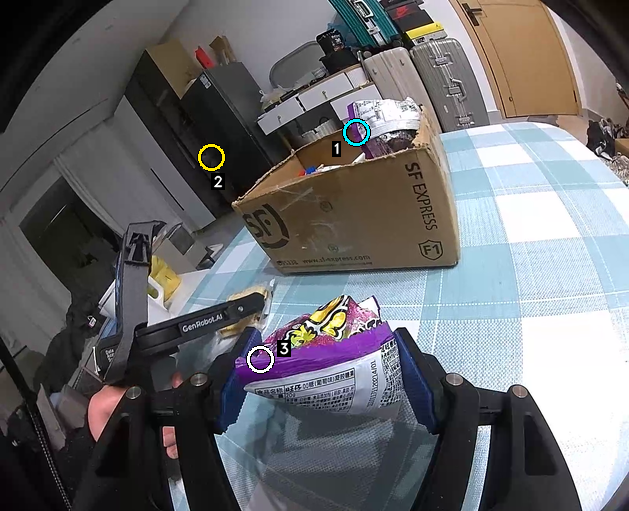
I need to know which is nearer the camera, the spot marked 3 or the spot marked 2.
The spot marked 3.
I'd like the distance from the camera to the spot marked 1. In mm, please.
223 mm.
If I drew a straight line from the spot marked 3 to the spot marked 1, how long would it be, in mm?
233 mm.
